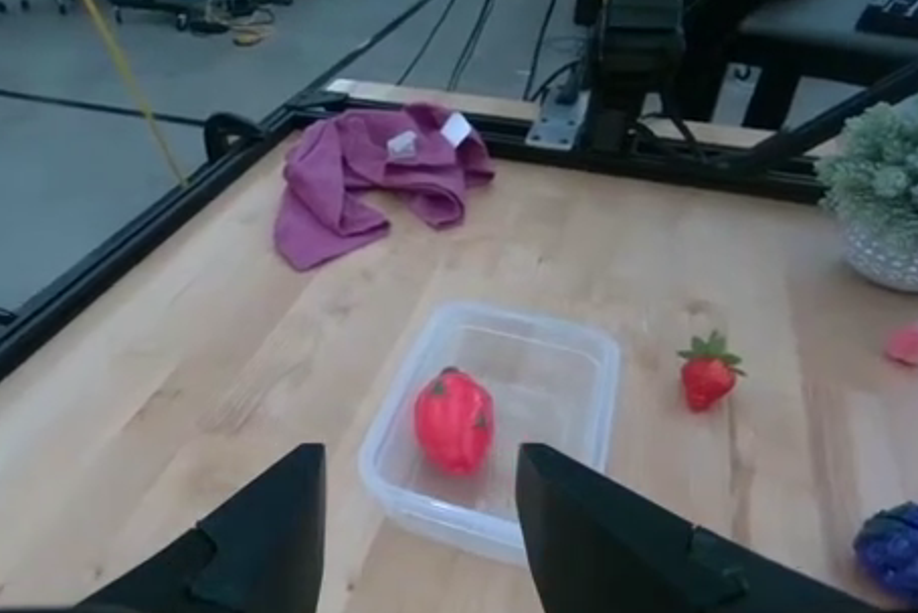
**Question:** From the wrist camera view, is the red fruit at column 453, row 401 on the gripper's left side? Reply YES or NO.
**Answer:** NO

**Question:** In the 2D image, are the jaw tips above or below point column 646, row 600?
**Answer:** above

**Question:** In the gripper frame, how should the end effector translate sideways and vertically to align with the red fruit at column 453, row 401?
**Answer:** 39 millimeters right, then 94 millimeters down

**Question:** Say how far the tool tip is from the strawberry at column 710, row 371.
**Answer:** roughly 380 millimeters

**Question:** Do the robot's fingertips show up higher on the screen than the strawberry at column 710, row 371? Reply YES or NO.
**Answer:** NO

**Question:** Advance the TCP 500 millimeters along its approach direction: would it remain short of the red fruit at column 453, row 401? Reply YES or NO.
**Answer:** NO

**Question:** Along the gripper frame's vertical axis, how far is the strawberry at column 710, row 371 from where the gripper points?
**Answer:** 94 millimeters down

